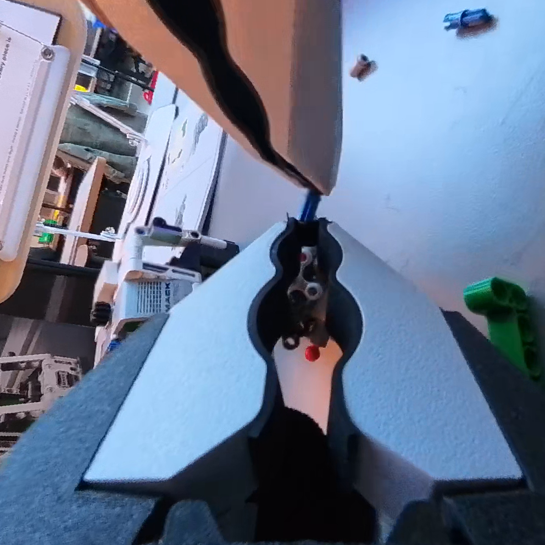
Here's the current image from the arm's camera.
Q: Does point x=527, y=421 sit beyond the 0.1m mark from the camera?
[A] No
[B] Yes
A: A
Q: Does point x=378, y=87 sit beyond the 0.3m mark from the camera?
[A] Yes
[B] No
A: B
Q: Does point x=390, y=191 sit beyond the 0.1m mark from the camera?
[A] No
[B] Yes
A: B
Q: Does point x=146, y=352 sit beyond the 0.2m mark from the camera?
[A] Yes
[B] No
A: B
Q: Does point x=418, y=45 sit beyond the 0.3m mark from the camera?
[A] Yes
[B] No
A: B
Q: Does point x=343, y=307 sit beyond the 0.2m mark from the camera?
[A] Yes
[B] No
A: B
Q: Is the camera more than 0.03m away from point x=492, y=466?
[A] Yes
[B] No
A: A
